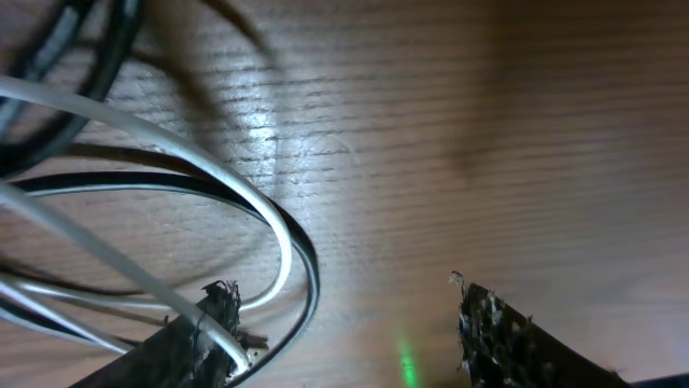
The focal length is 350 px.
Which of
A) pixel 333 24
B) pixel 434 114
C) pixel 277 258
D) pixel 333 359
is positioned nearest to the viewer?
pixel 333 24

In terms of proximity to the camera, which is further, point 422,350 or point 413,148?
point 422,350

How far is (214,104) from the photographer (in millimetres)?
82

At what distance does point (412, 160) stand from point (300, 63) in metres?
0.04

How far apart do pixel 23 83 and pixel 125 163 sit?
2.6 centimetres

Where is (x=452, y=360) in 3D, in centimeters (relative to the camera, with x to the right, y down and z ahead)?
(7.6, 11.5, 23.8)

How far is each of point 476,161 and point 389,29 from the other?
52 millimetres

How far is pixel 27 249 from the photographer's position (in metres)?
0.10

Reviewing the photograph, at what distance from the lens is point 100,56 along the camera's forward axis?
0.231 feet

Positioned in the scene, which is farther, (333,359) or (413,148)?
(333,359)

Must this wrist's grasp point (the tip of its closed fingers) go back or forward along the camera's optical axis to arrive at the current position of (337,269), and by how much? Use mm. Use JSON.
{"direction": "forward", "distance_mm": 43}

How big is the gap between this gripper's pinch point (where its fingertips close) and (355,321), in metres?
0.08

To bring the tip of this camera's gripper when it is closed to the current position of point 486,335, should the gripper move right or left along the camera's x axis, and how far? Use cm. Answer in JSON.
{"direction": "right", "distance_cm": 3.4}

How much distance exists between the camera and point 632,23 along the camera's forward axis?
8.5 centimetres

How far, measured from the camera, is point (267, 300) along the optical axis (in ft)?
0.46

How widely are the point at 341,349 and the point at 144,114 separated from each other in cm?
16.1

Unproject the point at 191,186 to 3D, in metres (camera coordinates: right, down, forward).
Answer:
(-0.042, -0.002, 0.097)

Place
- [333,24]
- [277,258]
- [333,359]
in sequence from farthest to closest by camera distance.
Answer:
[333,359]
[277,258]
[333,24]

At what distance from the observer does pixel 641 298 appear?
0.21 metres

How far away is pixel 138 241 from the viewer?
0.11 m

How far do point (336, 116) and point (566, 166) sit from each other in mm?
83

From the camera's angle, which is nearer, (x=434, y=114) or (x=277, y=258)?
(x=434, y=114)

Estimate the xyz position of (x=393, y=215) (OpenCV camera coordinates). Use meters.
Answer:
(0.018, 0.008, 0.120)

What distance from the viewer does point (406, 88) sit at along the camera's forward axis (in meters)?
0.09

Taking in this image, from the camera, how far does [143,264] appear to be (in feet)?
0.38

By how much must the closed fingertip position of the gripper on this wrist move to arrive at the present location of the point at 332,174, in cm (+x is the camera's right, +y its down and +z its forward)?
(-0.2, -4.0, 0.8)
